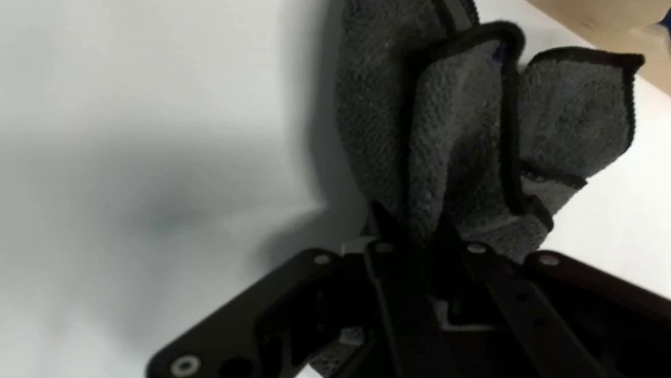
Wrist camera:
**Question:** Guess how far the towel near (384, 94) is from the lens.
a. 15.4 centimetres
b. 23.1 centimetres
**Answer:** a

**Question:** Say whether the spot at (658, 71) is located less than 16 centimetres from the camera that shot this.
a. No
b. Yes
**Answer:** a

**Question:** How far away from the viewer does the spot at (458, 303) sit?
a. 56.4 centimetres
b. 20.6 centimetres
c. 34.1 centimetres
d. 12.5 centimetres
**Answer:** d

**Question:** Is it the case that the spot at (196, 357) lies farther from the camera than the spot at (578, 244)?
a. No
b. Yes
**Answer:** a

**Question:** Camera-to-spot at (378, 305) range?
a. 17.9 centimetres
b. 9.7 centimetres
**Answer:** b

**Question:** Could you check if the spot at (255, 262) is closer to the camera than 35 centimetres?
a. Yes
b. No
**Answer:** a

